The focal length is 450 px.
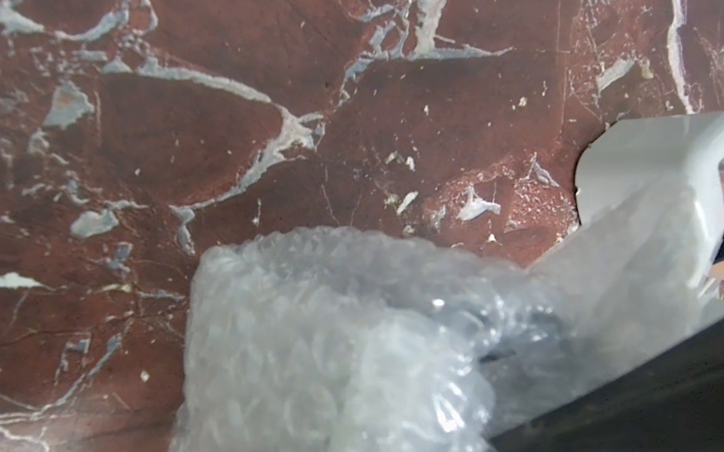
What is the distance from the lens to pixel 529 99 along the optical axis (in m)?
0.234

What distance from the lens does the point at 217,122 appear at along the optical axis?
0.146m

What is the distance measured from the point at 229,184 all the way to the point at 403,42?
0.295 feet

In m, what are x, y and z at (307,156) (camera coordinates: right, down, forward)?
(-0.021, -0.023, 0.166)

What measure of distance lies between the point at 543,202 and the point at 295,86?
5.51 inches

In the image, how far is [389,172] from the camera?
188mm

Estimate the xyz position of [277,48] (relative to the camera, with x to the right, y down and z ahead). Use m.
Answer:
(-0.030, -0.056, 0.158)

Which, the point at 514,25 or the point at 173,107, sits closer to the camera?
the point at 173,107

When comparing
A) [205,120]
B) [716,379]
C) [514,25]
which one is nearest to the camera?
[716,379]

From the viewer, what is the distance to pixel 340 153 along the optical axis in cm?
17.4

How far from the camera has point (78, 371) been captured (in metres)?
0.120

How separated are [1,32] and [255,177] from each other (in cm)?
8.1

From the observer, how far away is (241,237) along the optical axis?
0.152 m

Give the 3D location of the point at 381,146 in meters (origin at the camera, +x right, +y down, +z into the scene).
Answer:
(0.006, -0.028, 0.185)

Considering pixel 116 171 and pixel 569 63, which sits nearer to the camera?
pixel 116 171

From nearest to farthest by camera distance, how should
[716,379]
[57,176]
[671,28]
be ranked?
[716,379], [57,176], [671,28]

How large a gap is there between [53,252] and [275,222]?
0.235ft

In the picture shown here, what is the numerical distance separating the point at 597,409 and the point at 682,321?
0.97 inches

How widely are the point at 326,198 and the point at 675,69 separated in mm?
239

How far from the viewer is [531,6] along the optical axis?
0.764 ft

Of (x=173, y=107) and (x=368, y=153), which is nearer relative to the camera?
(x=173, y=107)

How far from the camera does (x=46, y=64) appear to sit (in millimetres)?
116

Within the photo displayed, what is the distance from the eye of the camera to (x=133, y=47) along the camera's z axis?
0.130 meters
